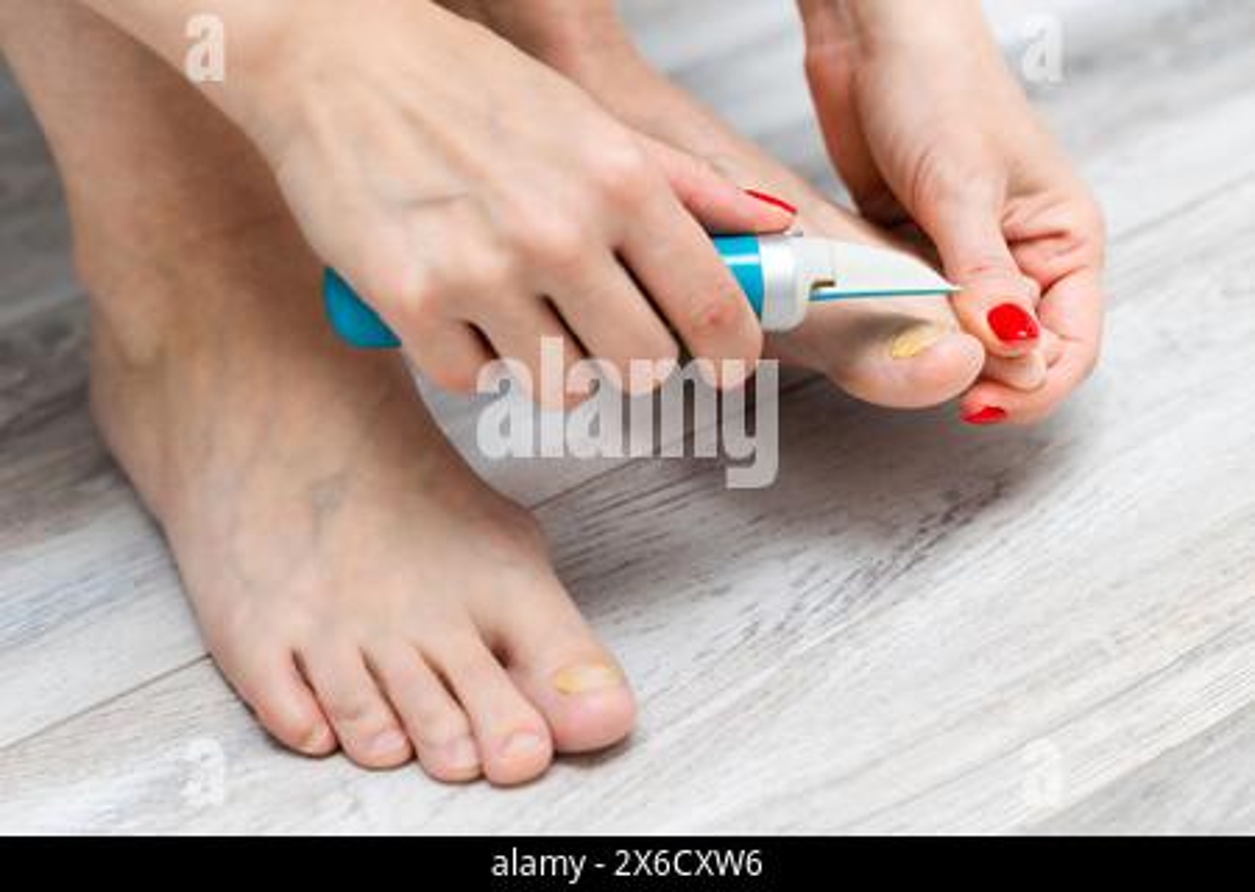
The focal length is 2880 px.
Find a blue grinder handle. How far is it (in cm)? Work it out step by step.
Position in the image: (380, 335)
Opposite edges: (330, 319), (759, 263)
Size in the image = √((759 − 330)² + (319 − 263)²) = 433 px
Real size ≈ 11.1 cm
Depth = focal length × real size ÷ size in the image = 2880 × 11.1 ÷ 433 = 73.8 cm
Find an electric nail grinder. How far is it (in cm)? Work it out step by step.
Position in the image: (754, 268)
Opposite edges: (330, 313), (944, 280)
Size in the image = √((944 − 330)² + (313 − 280)²) = 615 px
Real size ≈ 15.9 cm
Depth = focal length × real size ÷ size in the image = 2880 × 15.9 ÷ 615 = 74.5 cm
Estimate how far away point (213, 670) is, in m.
0.78
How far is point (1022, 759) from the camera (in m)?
0.72
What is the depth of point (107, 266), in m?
0.82
